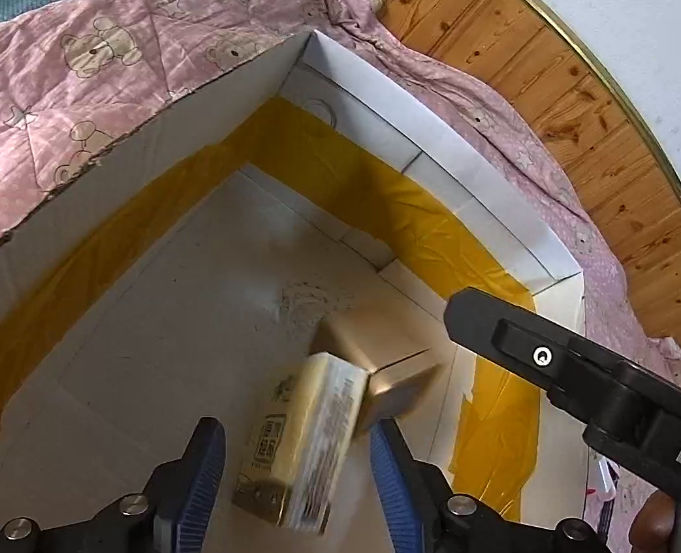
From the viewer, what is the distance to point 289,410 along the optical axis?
0.547ft

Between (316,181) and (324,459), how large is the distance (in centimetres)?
17.8

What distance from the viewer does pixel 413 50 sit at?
52.0cm

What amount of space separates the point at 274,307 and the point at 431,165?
128 millimetres

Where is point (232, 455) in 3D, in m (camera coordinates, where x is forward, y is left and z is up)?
(0.185, 0.054, -0.091)

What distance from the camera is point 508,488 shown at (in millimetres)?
176

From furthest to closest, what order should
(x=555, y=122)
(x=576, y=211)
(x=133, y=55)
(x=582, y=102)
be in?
1. (x=576, y=211)
2. (x=555, y=122)
3. (x=582, y=102)
4. (x=133, y=55)

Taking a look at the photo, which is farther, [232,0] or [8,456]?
[232,0]

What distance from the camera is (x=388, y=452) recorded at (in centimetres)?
10.0

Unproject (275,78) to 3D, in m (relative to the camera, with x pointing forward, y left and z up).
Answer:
(0.196, 0.032, 0.108)

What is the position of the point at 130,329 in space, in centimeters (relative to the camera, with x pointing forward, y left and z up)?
(18.7, 10.9, -2.6)

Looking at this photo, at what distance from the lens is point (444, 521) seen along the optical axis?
0.234 ft

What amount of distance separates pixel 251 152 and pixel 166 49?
0.14 meters

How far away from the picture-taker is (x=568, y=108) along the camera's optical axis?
49.5 centimetres

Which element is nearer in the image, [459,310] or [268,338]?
[459,310]

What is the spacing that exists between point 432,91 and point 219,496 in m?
0.56

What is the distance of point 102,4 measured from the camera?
0.24 metres

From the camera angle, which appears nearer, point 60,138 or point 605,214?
point 60,138

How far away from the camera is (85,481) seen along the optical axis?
0.14 metres

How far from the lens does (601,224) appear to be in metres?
0.60

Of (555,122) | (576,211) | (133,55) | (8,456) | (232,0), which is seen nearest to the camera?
(8,456)

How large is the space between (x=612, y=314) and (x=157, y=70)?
731 mm

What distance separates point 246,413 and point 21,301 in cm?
13.8
